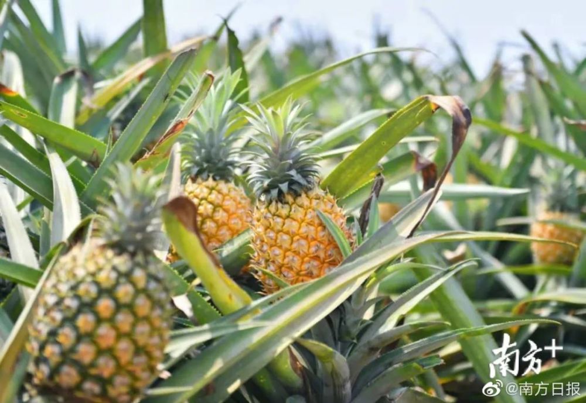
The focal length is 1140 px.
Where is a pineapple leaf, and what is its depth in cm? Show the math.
Pixel: (431, 347)
Edge pixels: (361, 371), (558, 322)
Span in the image = √((558 - 361)² + (371 - 322)²) = 203 px
True span ≈ 24.0 cm
Distance = focal length × true span / span in the image = 1140 × 24.0 / 203 = 134.8 cm
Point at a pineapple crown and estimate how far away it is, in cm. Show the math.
Pixel: (213, 133)
Edge pixels: (203, 178), (228, 72)
Span in the image = √((228 - 203)² + (178 - 72)²) = 109 px
True span ≈ 14.3 cm
Distance = focal length × true span / span in the image = 1140 × 14.3 / 109 = 149.6 cm
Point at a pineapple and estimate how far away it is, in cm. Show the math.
Pixel: (289, 202)
Edge pixels: (276, 109), (301, 281)
Span in the image = √((301 - 276)² + (281 - 109)²) = 174 px
True span ≈ 21.1 cm
Distance = focal length × true span / span in the image = 1140 × 21.1 / 174 = 138.2 cm
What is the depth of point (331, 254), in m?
1.365
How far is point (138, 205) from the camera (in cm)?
110.9
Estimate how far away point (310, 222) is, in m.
1.365
